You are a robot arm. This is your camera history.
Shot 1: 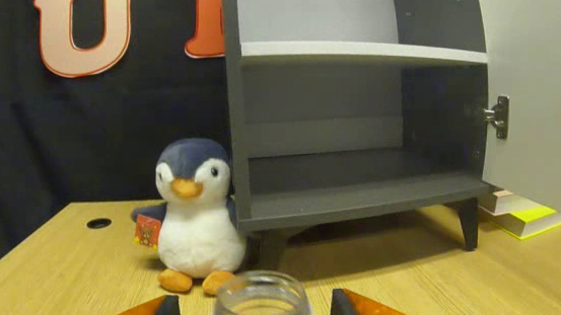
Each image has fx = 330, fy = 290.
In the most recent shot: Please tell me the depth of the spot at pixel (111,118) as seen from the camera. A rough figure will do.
0.76 m
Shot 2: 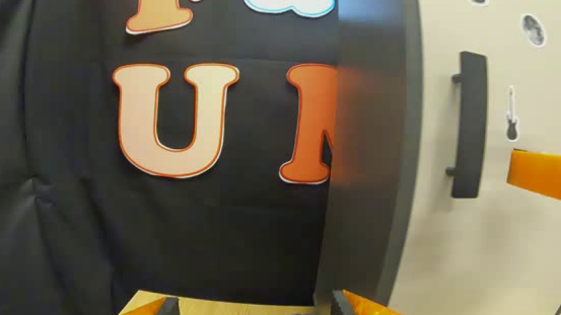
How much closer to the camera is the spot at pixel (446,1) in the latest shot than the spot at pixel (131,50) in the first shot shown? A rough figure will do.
0.44 m
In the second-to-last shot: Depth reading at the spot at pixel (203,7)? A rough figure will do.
0.71 m
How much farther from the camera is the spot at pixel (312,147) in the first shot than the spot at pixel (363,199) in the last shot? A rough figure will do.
0.23 m
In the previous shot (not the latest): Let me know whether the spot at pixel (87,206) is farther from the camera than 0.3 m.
yes
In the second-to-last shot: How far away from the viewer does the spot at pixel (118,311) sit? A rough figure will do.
0.36 m
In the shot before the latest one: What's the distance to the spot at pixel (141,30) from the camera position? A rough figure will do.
0.71 m
